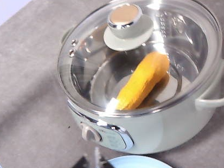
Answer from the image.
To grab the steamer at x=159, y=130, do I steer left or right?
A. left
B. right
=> B
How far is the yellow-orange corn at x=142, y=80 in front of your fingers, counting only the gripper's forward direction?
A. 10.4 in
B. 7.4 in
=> A
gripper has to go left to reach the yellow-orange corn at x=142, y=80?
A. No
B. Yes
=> A
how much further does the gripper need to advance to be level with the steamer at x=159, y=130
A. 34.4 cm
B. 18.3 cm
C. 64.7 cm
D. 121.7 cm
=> B
